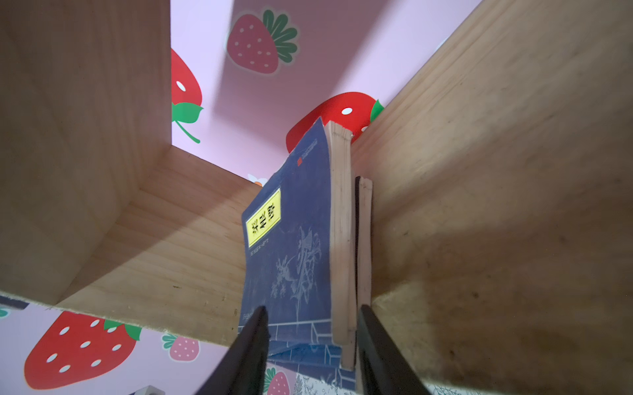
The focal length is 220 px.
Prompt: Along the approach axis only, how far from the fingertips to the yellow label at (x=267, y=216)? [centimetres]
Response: Approximately 11.3 centimetres.

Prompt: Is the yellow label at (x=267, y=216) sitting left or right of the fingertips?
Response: Left.

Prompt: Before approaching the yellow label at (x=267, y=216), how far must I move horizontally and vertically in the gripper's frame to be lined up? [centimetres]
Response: 4.4 centimetres left and 2.2 centimetres down.

